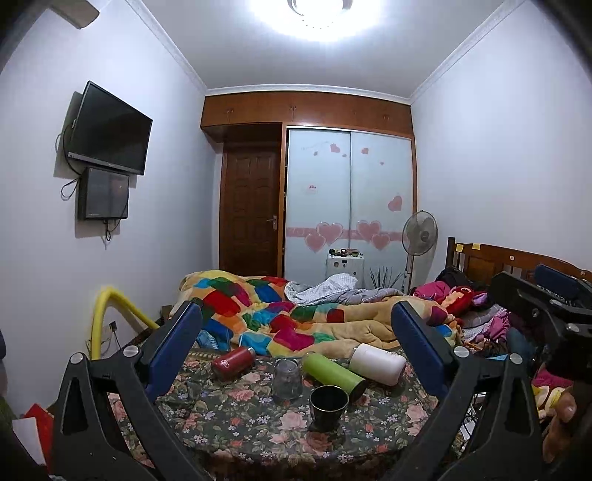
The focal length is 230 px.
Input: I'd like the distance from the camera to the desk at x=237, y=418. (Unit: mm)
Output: 346
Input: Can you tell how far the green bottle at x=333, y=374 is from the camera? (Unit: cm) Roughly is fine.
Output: 44
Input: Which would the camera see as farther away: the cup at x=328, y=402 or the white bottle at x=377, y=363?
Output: white bottle
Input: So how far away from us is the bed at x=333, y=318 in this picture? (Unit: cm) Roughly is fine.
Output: 98
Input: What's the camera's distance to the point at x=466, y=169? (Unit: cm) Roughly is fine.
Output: 137
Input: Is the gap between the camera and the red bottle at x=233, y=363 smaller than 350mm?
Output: no
